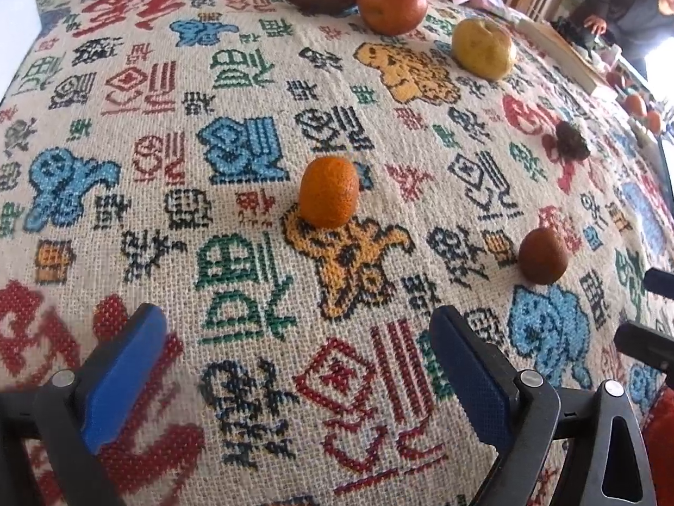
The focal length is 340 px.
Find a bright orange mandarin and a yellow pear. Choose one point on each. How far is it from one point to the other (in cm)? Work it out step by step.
Bright orange mandarin: pixel (329, 192), depth ≈ 13.7 cm
Yellow pear: pixel (485, 49), depth ≈ 25.1 cm
Gap in the image plane ≈ 21.8 cm
Depth gap = 25.1 − 13.7 = 11.4 cm
Straight-line distance = √(gap in the image plane² + depth gap²) = √(21.8² + 11.4²) = 24.6 cm
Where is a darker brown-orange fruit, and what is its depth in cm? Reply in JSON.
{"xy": [543, 256], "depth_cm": 14.0}
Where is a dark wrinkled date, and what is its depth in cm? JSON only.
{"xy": [572, 140], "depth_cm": 22.3}
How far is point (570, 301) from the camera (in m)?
0.150
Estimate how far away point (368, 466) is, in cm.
9.8
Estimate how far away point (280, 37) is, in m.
0.257
